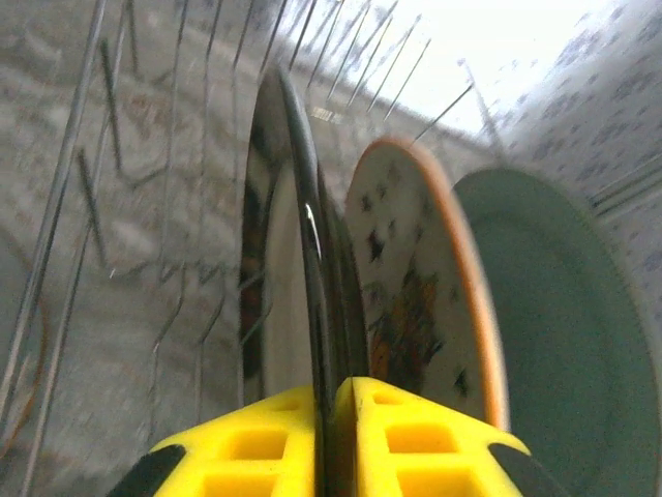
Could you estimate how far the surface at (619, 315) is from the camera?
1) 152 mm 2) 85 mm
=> 1
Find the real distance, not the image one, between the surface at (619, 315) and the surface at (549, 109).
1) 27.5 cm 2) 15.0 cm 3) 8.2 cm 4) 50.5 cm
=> 4
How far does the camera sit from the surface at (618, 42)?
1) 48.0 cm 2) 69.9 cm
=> 1
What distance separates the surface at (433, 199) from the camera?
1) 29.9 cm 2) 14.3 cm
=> 2
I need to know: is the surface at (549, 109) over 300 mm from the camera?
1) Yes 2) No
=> 1
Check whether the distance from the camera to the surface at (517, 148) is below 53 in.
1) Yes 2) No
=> 1
